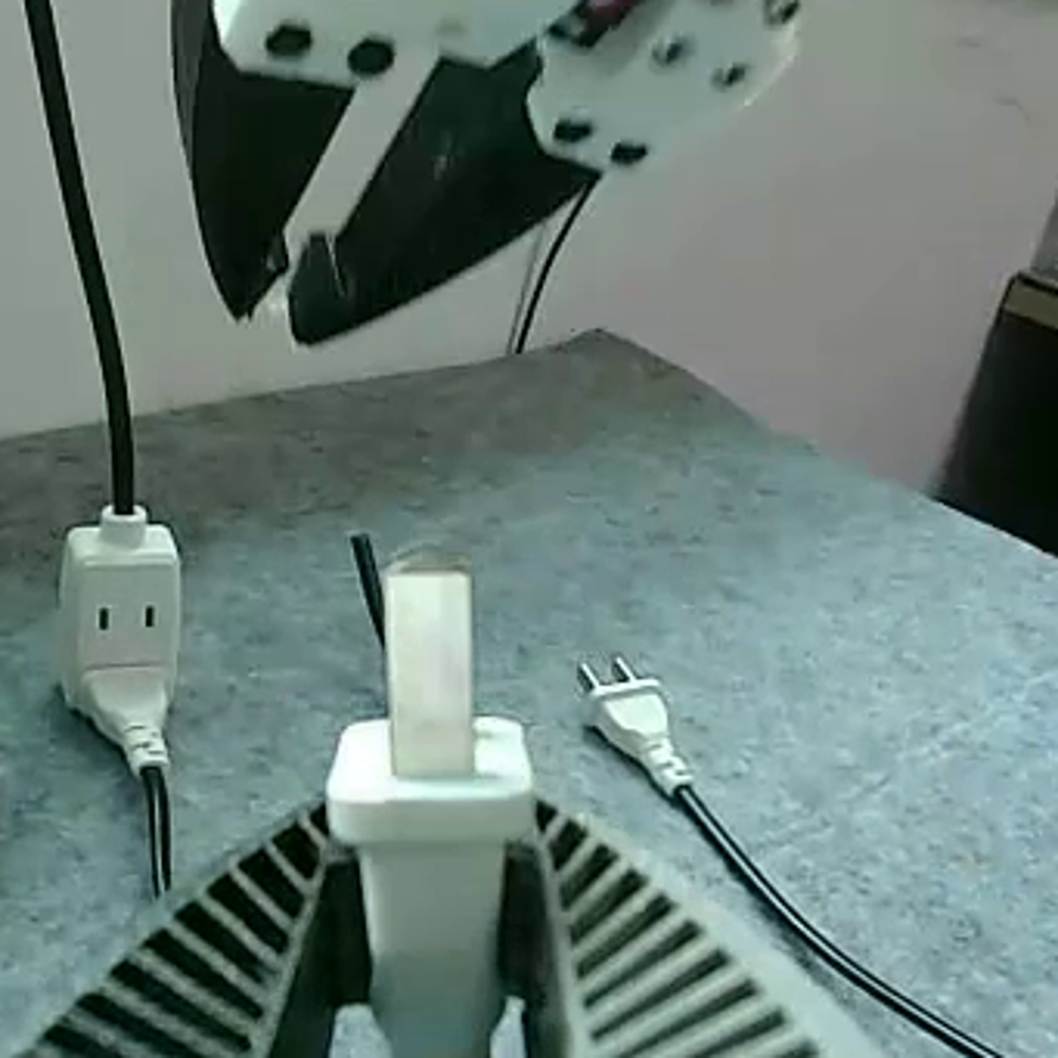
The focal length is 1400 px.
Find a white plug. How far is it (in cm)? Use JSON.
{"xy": [122, 563], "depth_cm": 36.2}
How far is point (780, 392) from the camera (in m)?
0.92
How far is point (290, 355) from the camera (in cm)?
60.3
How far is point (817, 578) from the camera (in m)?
0.55
